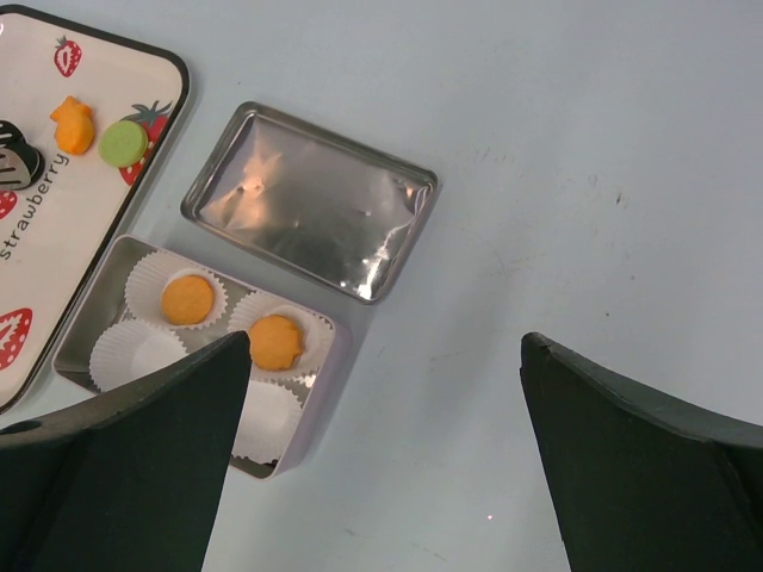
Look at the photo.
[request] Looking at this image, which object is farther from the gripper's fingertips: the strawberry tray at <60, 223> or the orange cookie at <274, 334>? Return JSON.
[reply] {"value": "strawberry tray"}
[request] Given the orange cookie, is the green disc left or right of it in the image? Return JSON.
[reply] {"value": "left"}
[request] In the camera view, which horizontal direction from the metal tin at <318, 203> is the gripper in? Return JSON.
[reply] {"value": "right"}
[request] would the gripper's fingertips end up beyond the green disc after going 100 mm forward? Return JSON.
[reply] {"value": false}
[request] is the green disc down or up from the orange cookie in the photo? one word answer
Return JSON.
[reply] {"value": "up"}
